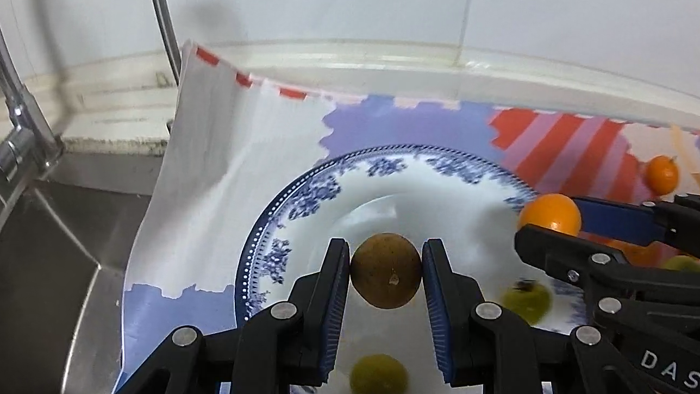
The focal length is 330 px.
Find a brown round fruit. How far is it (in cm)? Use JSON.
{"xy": [384, 266], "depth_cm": 11.1}
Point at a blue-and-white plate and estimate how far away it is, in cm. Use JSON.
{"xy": [420, 193], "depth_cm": 23.8}
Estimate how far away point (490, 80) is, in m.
0.299
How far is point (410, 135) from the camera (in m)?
0.285
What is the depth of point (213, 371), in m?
0.062
